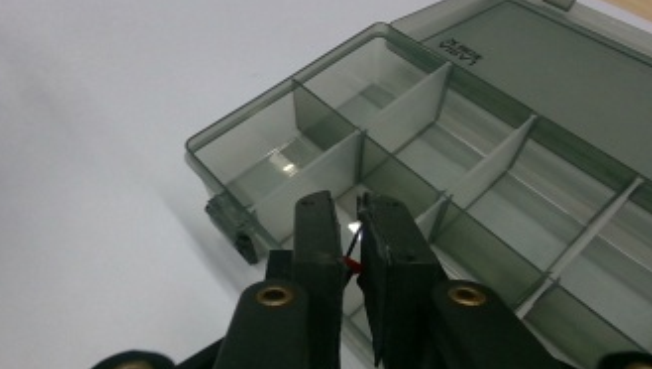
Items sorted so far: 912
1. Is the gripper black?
Yes, it's black
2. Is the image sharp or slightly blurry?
Slightly blurry
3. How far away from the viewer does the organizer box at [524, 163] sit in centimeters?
Around 22.9 cm.
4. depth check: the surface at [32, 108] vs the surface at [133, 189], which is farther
The surface at [32, 108].
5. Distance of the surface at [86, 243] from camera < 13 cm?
No.
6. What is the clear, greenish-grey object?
A plastic compartment box
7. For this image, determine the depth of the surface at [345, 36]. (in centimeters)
Around 29.8 cm.
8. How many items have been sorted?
So far, 912 items have been sorted.
